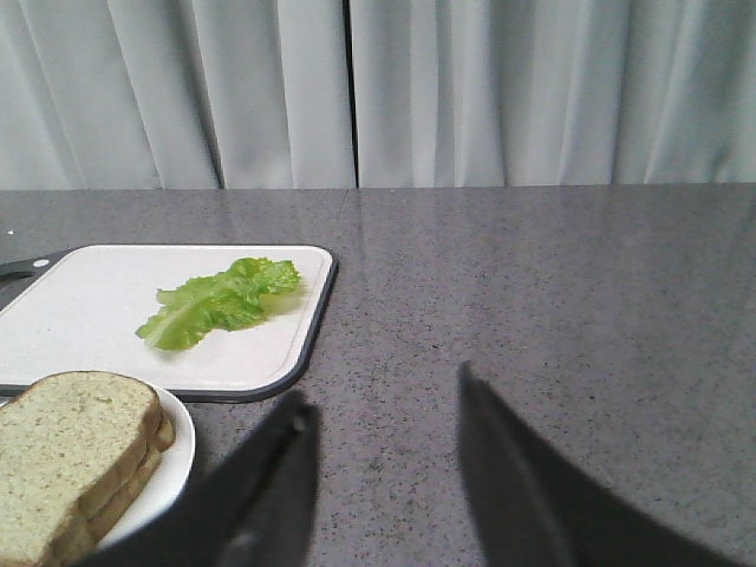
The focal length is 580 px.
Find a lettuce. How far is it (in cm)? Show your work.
Position in the image: (219, 301)
Edges: (139, 335), (298, 272)
Size in the image = sqrt((298 - 139)^2 + (335 - 272)^2) = 171 px
Actual size ≈ 15.0 cm
Depth = focal length * actual size / size in the image = 580 * 15.0 / 171 = 50.9 cm
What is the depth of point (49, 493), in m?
0.298
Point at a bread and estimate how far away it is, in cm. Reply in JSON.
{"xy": [65, 443], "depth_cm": 32.8}
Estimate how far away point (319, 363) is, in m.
0.477
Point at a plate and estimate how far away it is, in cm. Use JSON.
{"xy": [171, 467], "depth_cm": 37.4}
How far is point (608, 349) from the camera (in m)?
0.474
